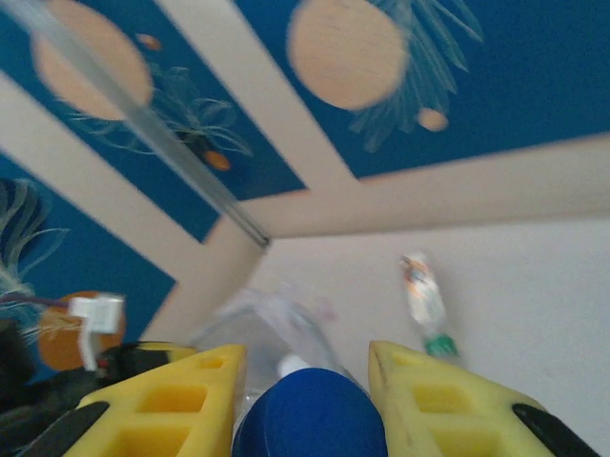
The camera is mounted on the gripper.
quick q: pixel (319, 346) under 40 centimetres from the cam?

Yes.

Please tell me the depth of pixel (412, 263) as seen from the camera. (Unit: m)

Roughly 0.589 metres.

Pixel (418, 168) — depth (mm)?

Roughly 635 millimetres.

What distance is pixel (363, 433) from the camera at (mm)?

Roughly 75 millimetres.

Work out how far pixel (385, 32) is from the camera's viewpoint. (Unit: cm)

Roughly 47.5 centimetres.

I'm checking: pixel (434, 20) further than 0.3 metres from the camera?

Yes.

